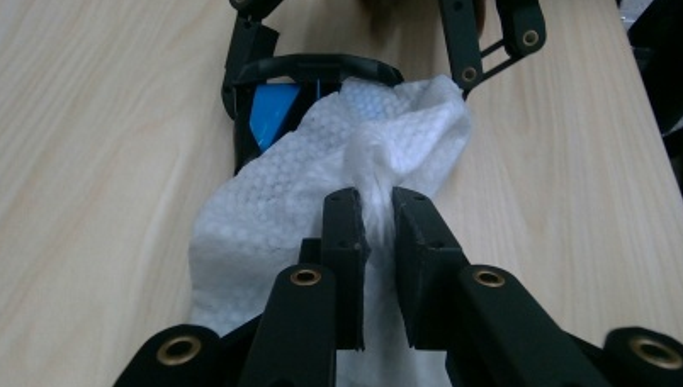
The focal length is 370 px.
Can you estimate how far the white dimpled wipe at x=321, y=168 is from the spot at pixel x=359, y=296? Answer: About 45 mm.
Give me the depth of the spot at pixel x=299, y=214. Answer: About 103 mm.
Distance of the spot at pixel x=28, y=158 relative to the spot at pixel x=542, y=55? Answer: About 262 mm.
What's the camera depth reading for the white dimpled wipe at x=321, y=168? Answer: About 108 mm.
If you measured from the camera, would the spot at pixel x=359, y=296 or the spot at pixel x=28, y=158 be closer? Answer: The spot at pixel x=359, y=296.
